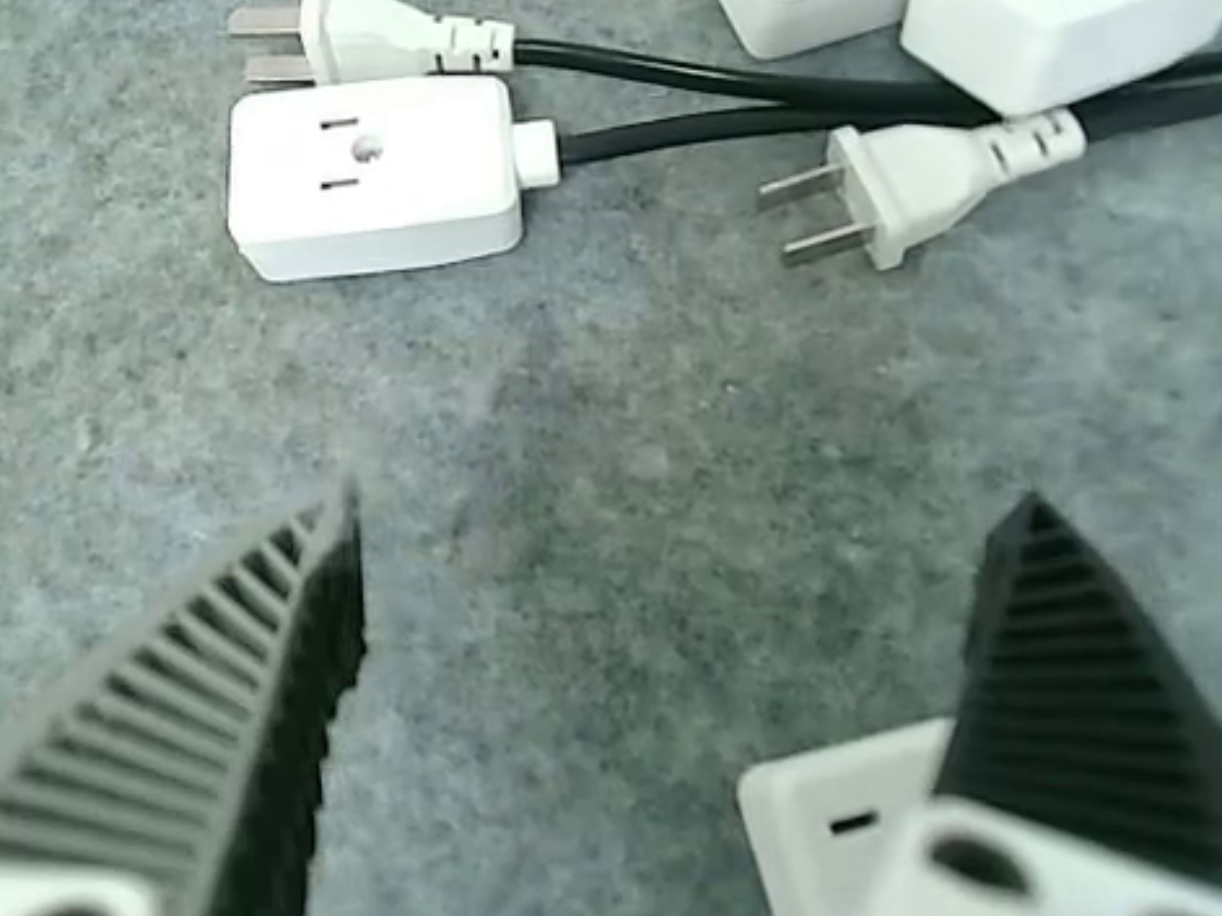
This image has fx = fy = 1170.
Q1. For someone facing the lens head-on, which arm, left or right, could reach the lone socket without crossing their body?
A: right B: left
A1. A

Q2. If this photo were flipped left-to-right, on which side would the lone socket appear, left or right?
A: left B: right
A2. B

